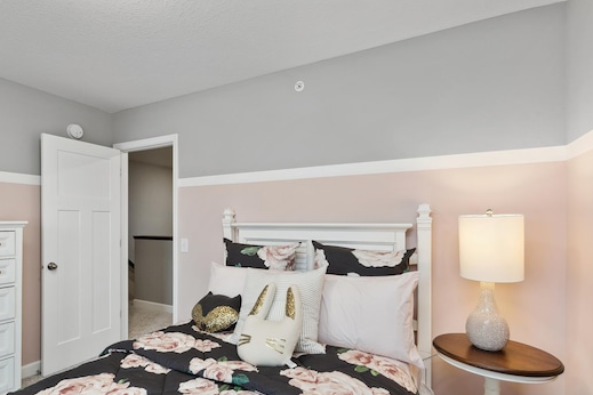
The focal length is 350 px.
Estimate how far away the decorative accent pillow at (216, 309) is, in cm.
196.9
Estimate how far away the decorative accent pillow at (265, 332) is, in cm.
156.6
